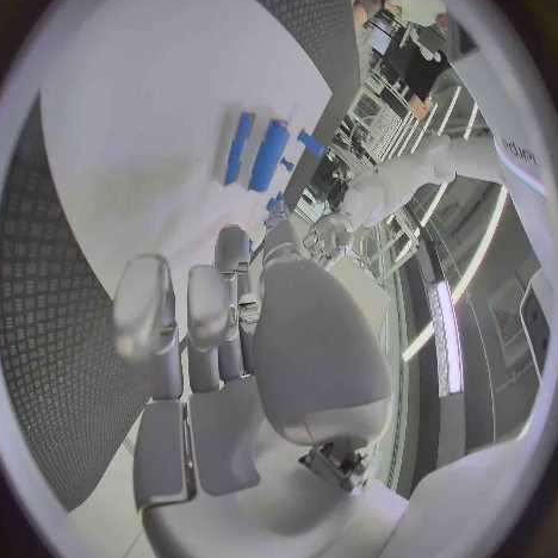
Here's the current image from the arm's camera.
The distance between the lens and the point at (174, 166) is 8.3 cm.
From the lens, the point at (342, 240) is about 35.9 cm away.
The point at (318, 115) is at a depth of 24.8 cm.
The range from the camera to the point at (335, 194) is 177.6 cm.
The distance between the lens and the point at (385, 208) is 34.1 cm.
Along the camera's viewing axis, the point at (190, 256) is 16.9 cm out.
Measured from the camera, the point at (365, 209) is 34.0 cm away.
